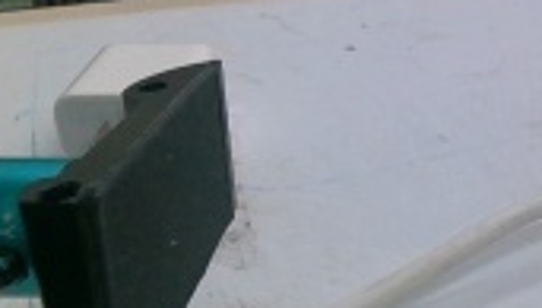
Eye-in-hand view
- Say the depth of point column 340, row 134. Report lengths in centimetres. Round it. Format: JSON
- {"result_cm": 27}
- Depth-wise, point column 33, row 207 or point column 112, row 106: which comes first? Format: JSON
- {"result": "point column 33, row 207"}
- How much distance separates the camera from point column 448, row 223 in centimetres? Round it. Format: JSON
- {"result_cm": 22}
